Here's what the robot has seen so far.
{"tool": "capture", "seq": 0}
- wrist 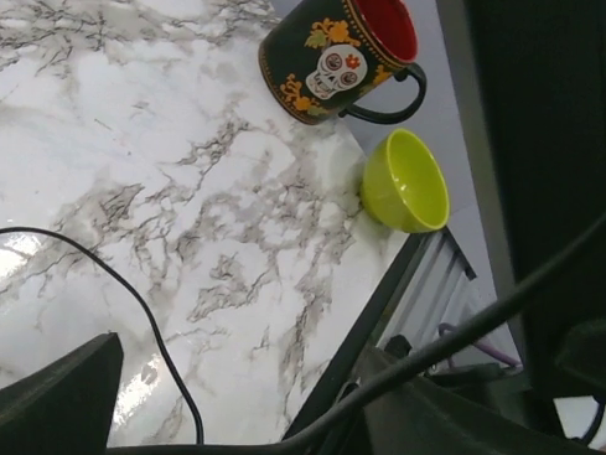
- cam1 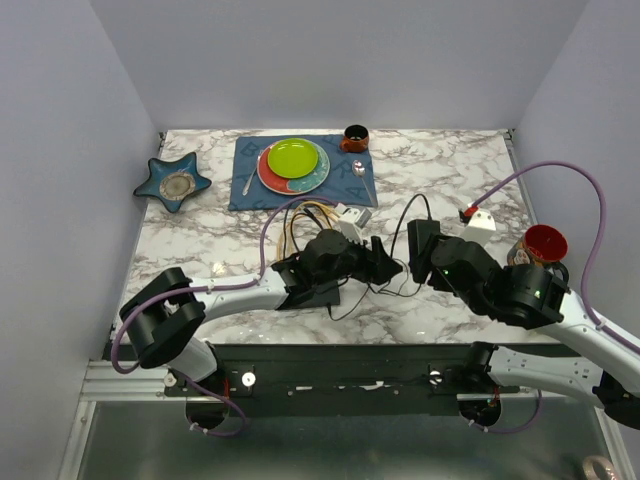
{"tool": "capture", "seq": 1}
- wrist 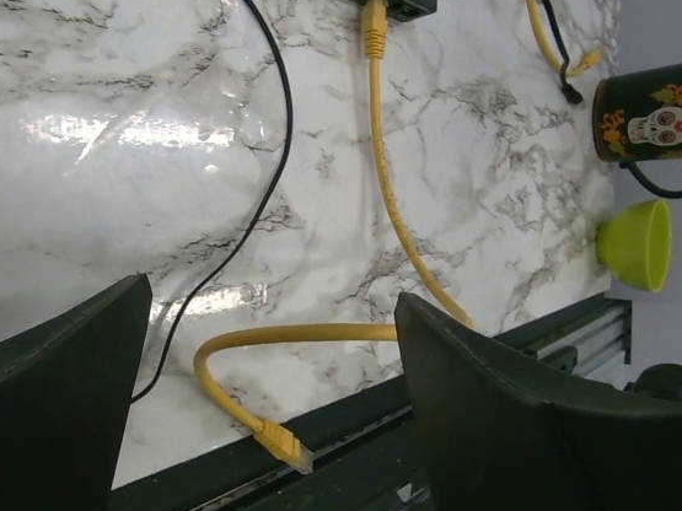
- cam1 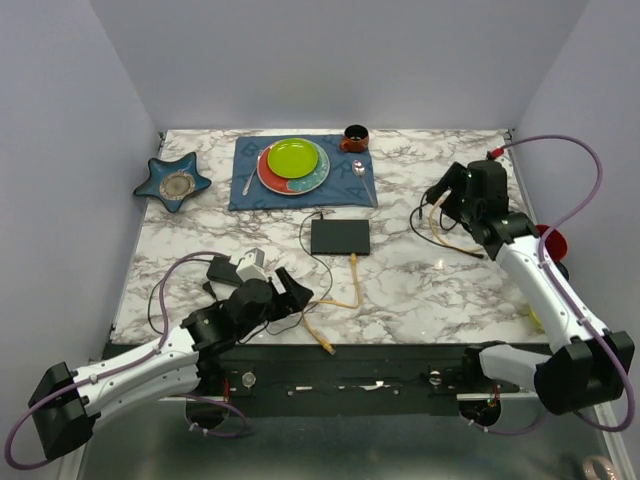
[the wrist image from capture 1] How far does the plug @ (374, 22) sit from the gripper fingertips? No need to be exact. About 20 centimetres.
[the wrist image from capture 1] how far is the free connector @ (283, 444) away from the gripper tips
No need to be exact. About 13 centimetres.
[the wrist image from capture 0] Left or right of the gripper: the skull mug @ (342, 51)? Right.
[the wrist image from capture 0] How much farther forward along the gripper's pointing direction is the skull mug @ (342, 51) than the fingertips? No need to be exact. About 35 centimetres.
